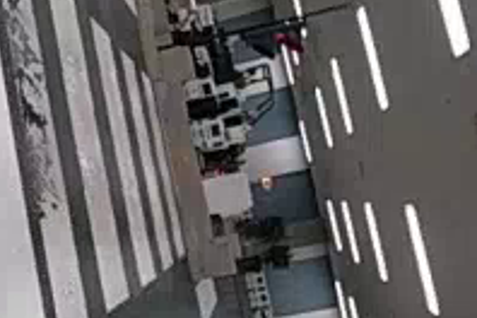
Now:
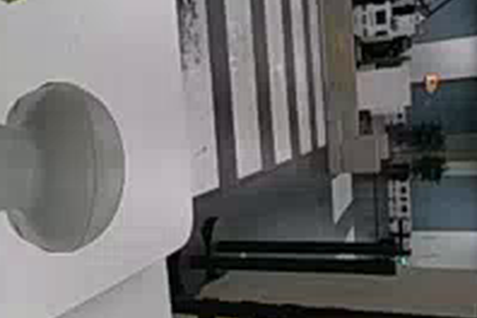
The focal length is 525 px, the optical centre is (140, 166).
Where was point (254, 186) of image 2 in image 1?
[124, 314]
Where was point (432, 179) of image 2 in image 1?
[282, 266]
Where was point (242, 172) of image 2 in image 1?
[110, 306]
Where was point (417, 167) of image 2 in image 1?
[268, 257]
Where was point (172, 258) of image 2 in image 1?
out of view
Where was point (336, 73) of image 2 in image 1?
[184, 184]
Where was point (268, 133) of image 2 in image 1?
[131, 259]
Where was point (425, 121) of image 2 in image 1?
[267, 215]
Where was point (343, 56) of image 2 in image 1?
[188, 168]
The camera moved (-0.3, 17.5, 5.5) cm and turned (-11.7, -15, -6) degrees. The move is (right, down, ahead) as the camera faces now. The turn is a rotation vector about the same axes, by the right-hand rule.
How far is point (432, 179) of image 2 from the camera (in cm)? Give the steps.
Same point in image 1: (282, 266)
Lens distortion: small
With the camera's turn undone = (282, 266) rotated by (11.7, 15, 6) degrees = (433, 185)
Shift in y = 185 - 179 = 6 px, too small to triangulate
Depth ≈ 1401.4 cm
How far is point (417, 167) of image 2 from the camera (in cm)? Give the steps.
Same point in image 1: (268, 257)
Lens distortion: small
With the camera's turn undone = (268, 257) rotated by (11.7, 15, 6) degrees = (418, 174)
Shift in y = 174 - 167 = 7 px, too small to triangulate
Depth ≈ 1410.7 cm
